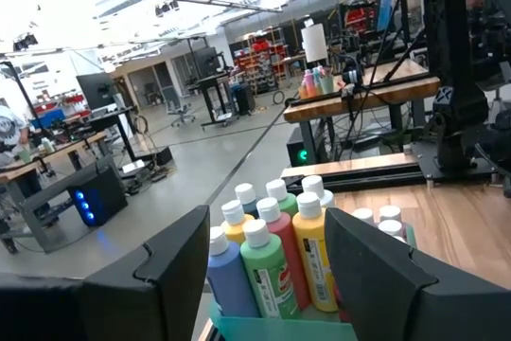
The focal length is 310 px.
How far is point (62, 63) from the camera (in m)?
4.737
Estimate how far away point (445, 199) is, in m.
0.559
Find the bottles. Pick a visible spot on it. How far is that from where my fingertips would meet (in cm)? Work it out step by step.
Where the fingertips would meet: pixel (270, 226), depth ≈ 11.0 cm
Bottles: pixel (271, 256), depth ≈ 33.8 cm
Ahead = object depth − fingertip depth = 33.8 − 11.0 = 22.8 cm
Right of the fingertips ≈ 2.2 cm
Down from the fingertips ≈ 7.3 cm
Straight-line distance = √(ahead² + right² + down²) = √(22.8² + 2.2² + 7.3²) = 24.0 cm
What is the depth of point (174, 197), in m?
3.243
